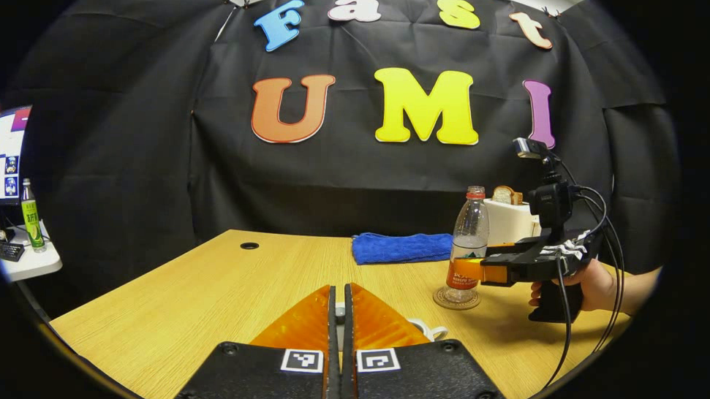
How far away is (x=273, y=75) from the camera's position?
0.709m

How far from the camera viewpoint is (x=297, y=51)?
698 millimetres

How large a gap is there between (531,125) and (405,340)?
2.785 feet

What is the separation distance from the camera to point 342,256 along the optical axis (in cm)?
52.7

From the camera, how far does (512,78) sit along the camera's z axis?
0.584 m

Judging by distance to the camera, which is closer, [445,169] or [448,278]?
[448,278]

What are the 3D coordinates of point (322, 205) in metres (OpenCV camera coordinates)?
(-0.099, 0.022, 0.690)

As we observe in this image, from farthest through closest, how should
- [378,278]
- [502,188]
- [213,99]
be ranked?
[213,99]
[502,188]
[378,278]

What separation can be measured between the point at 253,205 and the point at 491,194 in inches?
30.51

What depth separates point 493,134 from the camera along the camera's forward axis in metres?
0.621

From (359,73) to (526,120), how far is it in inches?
24.13

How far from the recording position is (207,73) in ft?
2.201

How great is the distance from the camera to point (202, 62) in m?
0.644

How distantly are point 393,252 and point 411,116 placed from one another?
1.493 feet

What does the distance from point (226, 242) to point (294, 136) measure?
1.374 ft

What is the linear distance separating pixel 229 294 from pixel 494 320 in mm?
408

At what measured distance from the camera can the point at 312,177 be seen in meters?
0.685

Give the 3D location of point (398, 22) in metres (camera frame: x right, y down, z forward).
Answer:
(0.187, -0.784, 0.637)

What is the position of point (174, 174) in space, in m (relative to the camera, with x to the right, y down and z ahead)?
(-0.619, -0.091, 0.613)

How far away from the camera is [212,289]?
0.302m

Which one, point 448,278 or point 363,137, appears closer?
point 448,278

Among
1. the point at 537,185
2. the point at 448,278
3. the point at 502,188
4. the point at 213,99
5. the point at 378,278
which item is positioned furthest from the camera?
the point at 213,99
